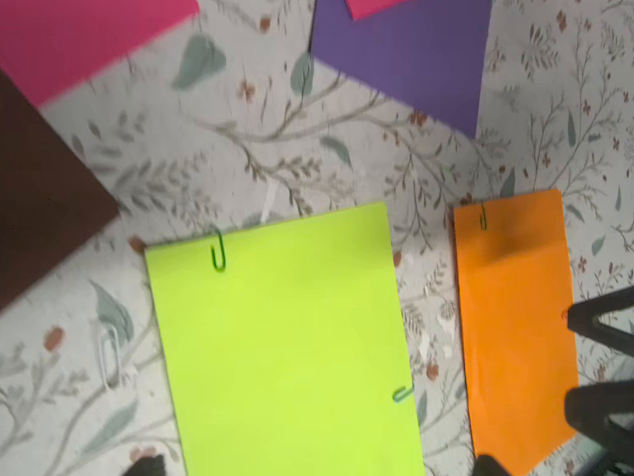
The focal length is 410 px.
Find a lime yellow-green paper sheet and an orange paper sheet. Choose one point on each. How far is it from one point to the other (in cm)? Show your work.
Lime yellow-green paper sheet: pixel (283, 334), depth ≈ 22.7 cm
Orange paper sheet: pixel (513, 258), depth ≈ 33.0 cm
Gap across the image ≈ 18.2 cm
Depth gap = 33.0 − 22.7 = 10.3 cm
Total distance = √(gap across the image² + depth gap²) = √(18.2² + 10.3²) = 20.9 cm
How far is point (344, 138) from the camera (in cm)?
24.9
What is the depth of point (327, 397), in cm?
24.1
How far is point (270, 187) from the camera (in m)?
0.223
